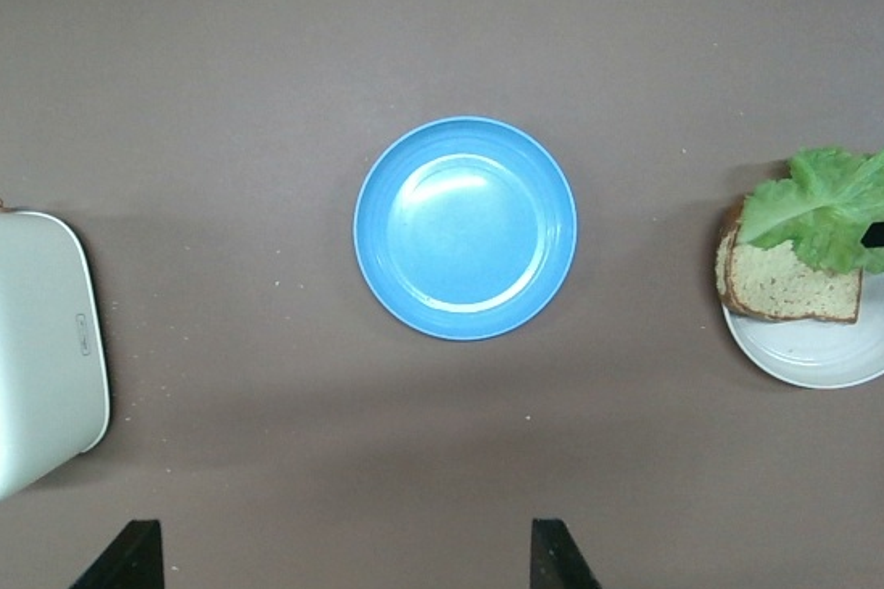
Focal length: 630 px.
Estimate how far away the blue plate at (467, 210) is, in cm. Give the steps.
Real size ≈ 19.9 cm
Edge pixels: (465, 118), (465, 338)
Apparent size = 338 − 118 = 220 px
Depth = focal length × real size ÷ apparent size = 630 × 19.9 ÷ 220 = 57.0 cm
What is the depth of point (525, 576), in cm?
61.1
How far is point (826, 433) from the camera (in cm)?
59.2
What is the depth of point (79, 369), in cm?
54.2
